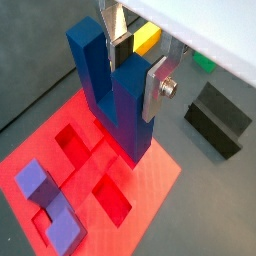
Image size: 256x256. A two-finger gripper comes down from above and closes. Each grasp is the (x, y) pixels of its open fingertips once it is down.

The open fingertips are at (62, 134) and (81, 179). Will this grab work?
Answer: No

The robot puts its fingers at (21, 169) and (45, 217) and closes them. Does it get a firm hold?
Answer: Yes

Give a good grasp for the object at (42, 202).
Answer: [[13, 211], [64, 163]]

